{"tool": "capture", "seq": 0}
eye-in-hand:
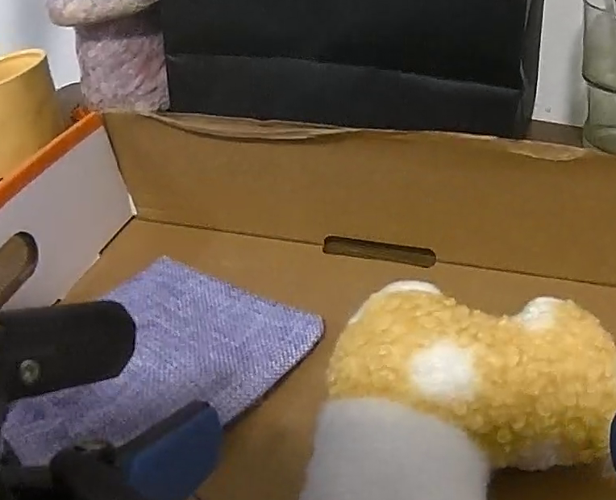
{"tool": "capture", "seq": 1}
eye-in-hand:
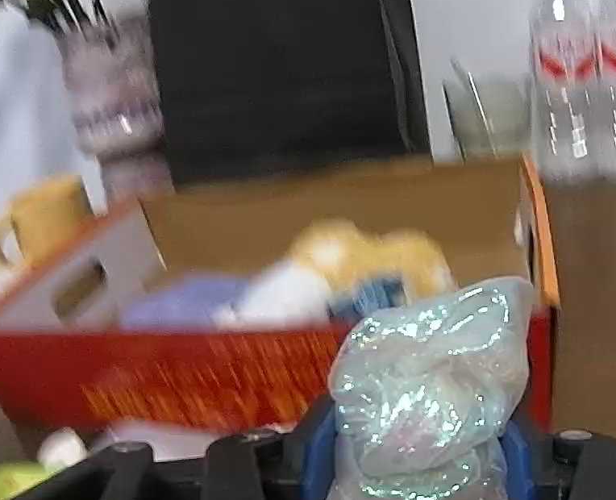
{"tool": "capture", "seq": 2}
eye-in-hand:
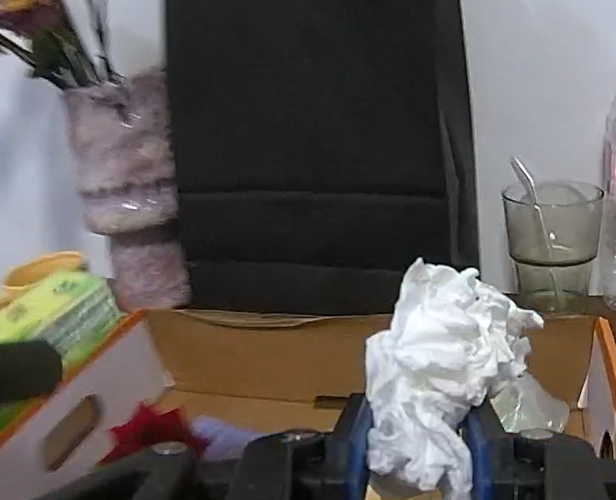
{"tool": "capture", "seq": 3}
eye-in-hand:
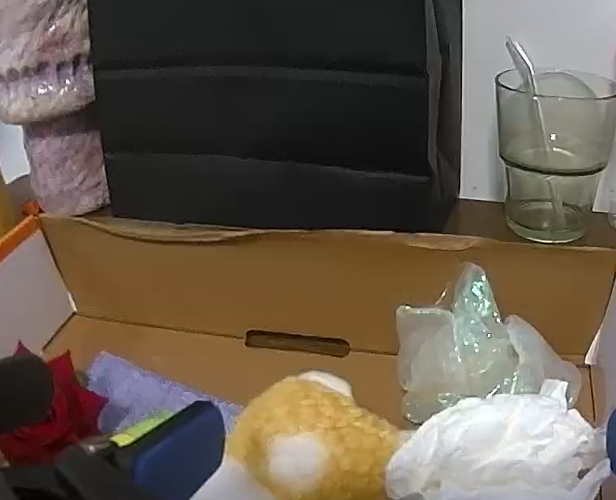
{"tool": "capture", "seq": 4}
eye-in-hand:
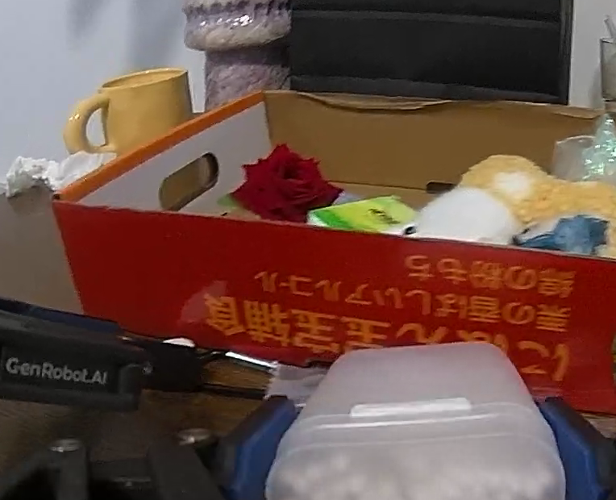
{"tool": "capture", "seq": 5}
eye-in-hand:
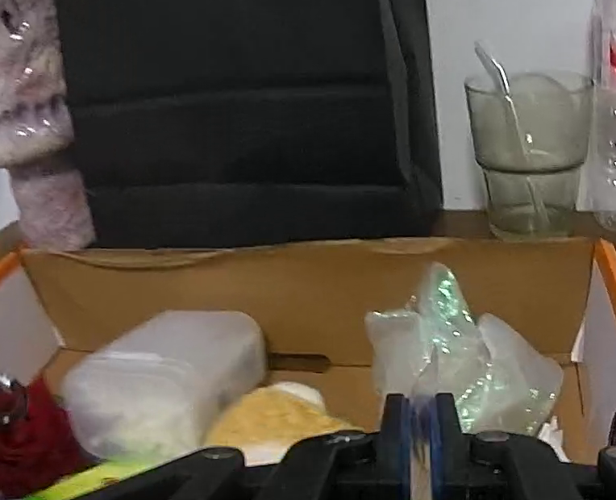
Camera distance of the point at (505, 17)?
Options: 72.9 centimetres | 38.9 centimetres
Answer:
38.9 centimetres
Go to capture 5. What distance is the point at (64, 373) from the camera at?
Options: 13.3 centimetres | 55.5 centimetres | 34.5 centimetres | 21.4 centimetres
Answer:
34.5 centimetres
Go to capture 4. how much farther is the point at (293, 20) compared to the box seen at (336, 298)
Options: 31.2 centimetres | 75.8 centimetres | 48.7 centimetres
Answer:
31.2 centimetres
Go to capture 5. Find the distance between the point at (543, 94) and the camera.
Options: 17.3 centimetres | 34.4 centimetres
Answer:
34.4 centimetres
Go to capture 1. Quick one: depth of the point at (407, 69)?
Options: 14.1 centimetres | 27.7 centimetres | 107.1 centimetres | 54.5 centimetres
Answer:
54.5 centimetres
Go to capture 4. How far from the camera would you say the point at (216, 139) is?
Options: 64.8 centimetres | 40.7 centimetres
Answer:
40.7 centimetres
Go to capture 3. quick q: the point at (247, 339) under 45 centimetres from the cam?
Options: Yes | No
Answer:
Yes
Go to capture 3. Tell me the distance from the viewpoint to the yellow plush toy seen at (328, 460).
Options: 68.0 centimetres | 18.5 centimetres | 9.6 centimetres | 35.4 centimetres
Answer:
18.5 centimetres
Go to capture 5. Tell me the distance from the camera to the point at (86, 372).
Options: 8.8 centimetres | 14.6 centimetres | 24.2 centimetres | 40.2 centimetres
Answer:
24.2 centimetres
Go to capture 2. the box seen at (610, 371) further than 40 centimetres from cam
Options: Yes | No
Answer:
No
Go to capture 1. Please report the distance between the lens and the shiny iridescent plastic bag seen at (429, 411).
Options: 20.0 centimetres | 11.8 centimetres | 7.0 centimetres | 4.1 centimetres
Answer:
11.8 centimetres
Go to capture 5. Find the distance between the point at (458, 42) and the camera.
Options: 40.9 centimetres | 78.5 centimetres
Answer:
40.9 centimetres
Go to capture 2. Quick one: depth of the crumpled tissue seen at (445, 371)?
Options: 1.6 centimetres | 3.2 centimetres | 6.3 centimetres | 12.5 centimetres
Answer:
12.5 centimetres
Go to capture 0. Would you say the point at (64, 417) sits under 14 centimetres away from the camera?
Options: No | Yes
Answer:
No
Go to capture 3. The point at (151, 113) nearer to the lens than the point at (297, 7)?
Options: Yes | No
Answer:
No
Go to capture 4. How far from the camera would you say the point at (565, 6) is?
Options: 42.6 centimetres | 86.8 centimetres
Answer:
42.6 centimetres
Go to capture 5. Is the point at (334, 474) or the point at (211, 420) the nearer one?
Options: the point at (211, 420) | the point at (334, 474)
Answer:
the point at (334, 474)
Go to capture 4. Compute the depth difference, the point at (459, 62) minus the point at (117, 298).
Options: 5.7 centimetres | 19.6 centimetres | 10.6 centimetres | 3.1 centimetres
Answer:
19.6 centimetres
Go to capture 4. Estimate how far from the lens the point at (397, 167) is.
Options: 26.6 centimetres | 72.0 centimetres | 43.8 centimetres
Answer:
43.8 centimetres
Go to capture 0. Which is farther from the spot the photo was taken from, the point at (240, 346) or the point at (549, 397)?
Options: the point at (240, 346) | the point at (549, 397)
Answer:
the point at (240, 346)
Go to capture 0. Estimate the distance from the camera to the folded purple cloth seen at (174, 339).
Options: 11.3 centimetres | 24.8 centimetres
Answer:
24.8 centimetres
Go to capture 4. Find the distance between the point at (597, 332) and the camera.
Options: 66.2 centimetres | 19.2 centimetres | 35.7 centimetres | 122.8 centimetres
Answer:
19.2 centimetres
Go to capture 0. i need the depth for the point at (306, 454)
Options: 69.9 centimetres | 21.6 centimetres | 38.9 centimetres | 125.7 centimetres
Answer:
21.6 centimetres
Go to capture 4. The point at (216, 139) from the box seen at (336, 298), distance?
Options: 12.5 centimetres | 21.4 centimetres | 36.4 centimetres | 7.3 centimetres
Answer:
21.4 centimetres
